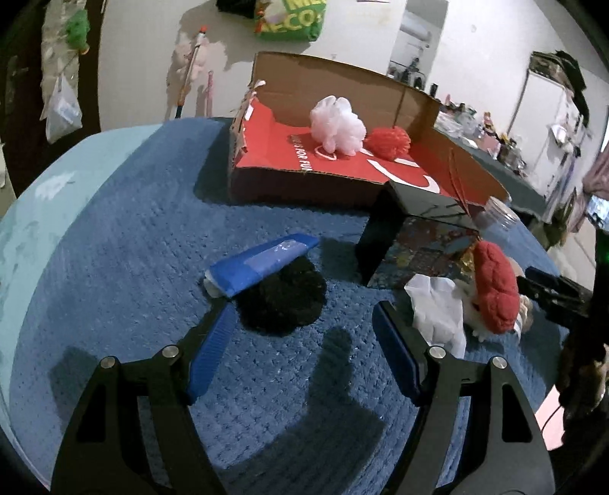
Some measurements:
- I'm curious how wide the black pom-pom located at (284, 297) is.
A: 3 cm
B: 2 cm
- A
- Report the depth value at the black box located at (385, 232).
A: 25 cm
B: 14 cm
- B
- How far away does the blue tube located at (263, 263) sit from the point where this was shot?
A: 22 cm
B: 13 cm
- B
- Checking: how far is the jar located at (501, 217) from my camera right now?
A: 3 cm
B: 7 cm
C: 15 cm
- C
